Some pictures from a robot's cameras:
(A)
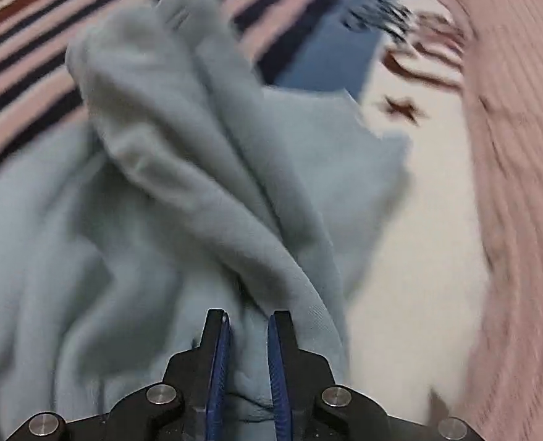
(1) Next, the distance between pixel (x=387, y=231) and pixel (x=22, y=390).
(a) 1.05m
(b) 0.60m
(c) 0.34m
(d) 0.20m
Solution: d
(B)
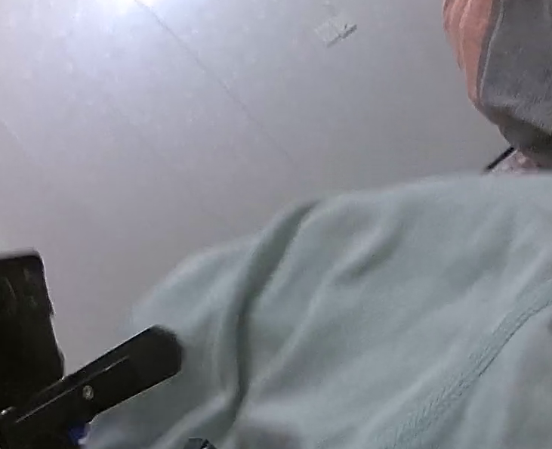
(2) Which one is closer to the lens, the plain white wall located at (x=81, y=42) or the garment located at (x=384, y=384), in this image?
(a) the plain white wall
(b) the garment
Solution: b
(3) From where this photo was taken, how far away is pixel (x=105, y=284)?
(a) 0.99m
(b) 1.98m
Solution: b
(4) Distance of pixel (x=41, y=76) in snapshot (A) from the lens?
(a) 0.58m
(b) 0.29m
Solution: b
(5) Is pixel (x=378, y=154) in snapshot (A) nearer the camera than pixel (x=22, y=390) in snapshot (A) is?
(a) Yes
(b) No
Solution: b
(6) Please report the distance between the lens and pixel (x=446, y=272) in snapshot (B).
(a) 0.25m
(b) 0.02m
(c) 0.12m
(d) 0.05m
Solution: c
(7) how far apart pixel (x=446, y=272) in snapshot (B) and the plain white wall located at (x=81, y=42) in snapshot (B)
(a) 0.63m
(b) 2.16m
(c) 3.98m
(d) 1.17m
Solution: b
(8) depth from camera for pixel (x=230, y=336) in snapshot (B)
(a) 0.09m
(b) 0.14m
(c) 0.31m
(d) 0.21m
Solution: b
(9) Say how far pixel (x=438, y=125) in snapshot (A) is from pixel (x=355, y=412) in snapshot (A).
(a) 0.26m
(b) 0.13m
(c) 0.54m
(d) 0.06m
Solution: a
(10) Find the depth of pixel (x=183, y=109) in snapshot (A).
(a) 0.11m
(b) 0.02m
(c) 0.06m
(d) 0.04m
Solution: a
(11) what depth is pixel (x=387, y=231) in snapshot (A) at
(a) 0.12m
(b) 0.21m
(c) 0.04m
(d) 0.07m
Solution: b
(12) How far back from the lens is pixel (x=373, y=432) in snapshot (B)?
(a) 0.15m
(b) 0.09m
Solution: b
